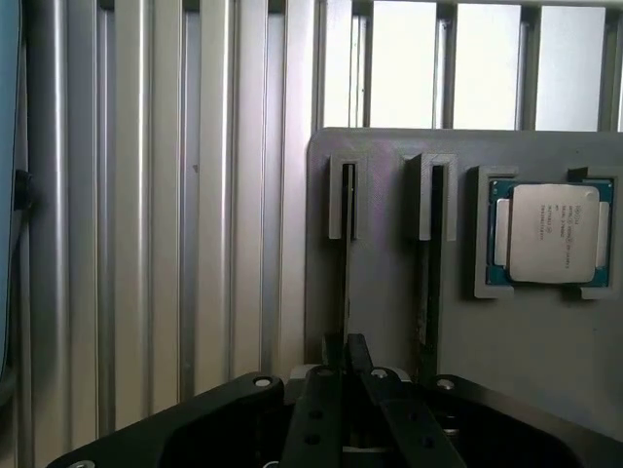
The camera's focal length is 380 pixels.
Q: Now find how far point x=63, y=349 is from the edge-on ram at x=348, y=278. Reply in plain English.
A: Close to 14.4 cm.
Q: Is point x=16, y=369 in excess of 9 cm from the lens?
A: Yes
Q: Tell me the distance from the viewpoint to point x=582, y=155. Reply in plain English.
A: I'd say 17.5 cm.
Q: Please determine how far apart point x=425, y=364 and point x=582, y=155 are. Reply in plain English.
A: About 12.0 cm.
